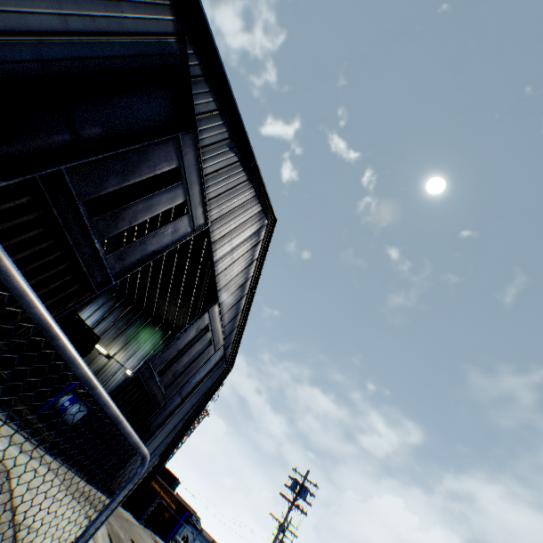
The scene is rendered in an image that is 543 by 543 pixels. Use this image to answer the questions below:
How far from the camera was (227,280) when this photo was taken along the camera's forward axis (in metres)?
18.7

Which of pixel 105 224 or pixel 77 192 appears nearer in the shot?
pixel 77 192

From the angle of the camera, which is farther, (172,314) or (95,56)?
(172,314)

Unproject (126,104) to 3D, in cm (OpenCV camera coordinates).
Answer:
(-500, -572, 977)

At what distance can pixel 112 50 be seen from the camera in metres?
8.41

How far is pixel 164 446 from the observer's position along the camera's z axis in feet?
65.9

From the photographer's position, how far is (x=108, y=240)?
29256mm

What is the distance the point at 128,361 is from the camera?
25314mm

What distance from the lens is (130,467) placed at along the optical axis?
17510mm

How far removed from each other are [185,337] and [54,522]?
10135mm

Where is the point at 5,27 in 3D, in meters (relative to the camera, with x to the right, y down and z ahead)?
(-6.08, -5.56, 6.49)

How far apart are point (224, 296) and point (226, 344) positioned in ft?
16.3

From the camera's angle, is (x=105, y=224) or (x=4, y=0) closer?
(x=4, y=0)

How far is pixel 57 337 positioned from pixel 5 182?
8.66 metres

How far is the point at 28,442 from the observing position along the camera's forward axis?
1007 cm

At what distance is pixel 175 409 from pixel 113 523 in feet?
25.7

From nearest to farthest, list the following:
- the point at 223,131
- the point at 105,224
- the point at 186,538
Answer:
the point at 105,224
the point at 223,131
the point at 186,538

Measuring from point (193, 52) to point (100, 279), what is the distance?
30.1ft

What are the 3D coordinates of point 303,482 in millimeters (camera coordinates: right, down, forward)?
(2346, 16293, 21957)

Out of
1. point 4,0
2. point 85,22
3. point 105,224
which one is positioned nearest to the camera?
point 4,0

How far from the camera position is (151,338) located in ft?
87.1

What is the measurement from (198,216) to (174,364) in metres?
9.08

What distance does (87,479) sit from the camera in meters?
14.3
